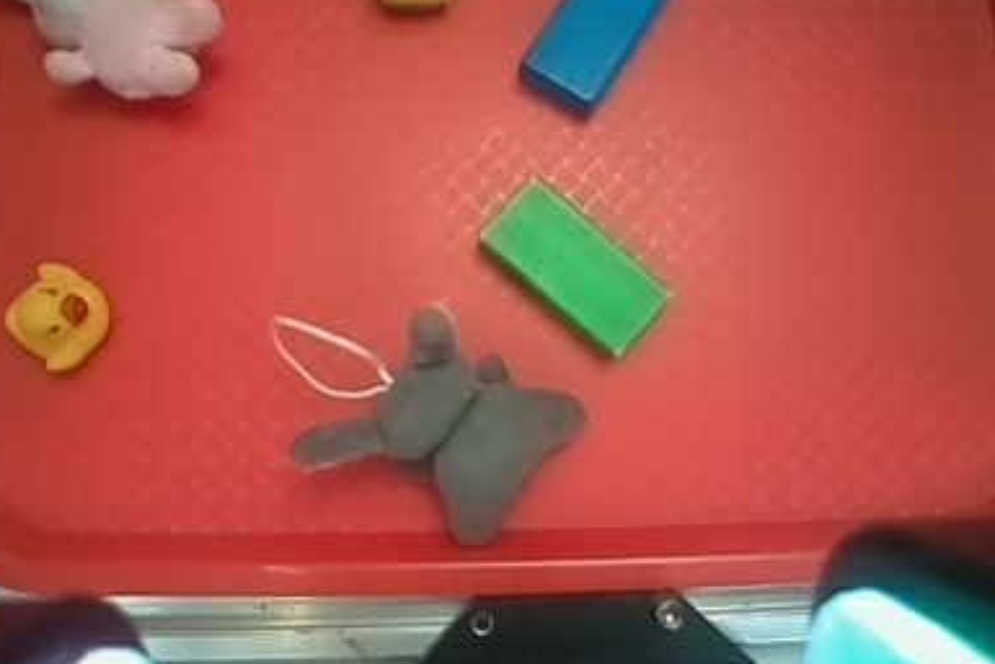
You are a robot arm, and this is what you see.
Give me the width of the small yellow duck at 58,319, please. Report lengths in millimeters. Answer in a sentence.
The small yellow duck at 58,319 has a width of 33 millimeters.
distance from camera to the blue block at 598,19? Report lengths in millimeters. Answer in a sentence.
Looking through the camera, the blue block at 598,19 is about 292 millimeters away.
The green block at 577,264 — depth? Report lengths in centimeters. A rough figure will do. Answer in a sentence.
The estimated depth of the green block at 577,264 from the camera is 28 centimeters.
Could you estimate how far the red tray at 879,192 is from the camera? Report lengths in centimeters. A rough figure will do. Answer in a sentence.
Relative to the camera, the red tray at 879,192 sits at a depth of 30 centimeters.
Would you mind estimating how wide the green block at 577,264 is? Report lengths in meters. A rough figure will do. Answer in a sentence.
Side to side, the width of the green block at 577,264 is about 0.03 meters.
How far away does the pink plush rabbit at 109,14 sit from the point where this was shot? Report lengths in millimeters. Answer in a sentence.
Seen from the camera, the pink plush rabbit at 109,14 lies at a depth of 276 millimeters.
